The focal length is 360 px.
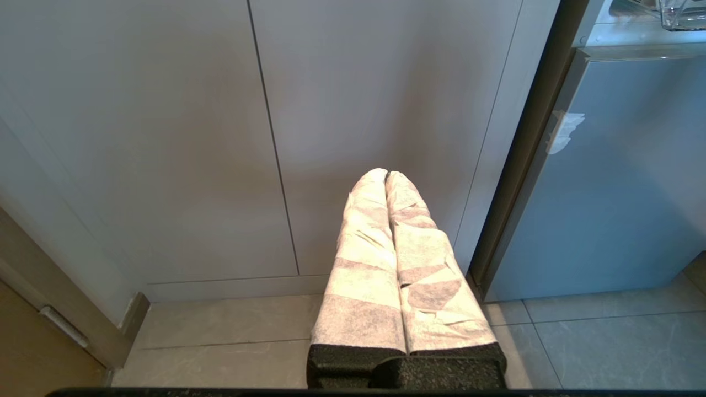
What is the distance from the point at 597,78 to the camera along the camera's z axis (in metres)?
0.637

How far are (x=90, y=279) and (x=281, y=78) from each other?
0.691 m

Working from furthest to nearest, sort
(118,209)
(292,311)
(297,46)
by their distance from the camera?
(292,311) → (118,209) → (297,46)

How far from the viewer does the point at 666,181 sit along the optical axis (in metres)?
0.824

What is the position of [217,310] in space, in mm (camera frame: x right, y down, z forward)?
(-417, 348, 1121)

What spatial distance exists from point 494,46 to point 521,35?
0.049m

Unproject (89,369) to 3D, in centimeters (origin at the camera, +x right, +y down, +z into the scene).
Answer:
(-64.2, 42.1, 88.6)

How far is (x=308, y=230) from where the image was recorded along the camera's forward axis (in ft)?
3.163

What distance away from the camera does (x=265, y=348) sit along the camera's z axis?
1037 millimetres

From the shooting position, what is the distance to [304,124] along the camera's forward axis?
0.744 metres

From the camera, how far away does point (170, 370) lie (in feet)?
3.234

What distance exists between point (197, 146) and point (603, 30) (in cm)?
80.1

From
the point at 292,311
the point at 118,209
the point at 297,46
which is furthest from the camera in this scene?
the point at 292,311

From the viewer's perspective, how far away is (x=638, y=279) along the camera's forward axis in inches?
43.60

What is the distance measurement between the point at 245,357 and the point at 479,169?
80.8 cm

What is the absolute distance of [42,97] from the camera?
0.654 metres

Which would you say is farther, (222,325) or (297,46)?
(222,325)

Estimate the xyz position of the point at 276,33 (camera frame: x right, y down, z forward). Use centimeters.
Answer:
(-12.8, -28.0, 61.9)

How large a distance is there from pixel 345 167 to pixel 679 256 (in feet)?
3.324

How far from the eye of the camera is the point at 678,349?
1.036 m

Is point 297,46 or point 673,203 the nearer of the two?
point 297,46

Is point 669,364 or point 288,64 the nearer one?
point 288,64

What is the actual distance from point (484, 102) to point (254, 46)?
18.08 inches
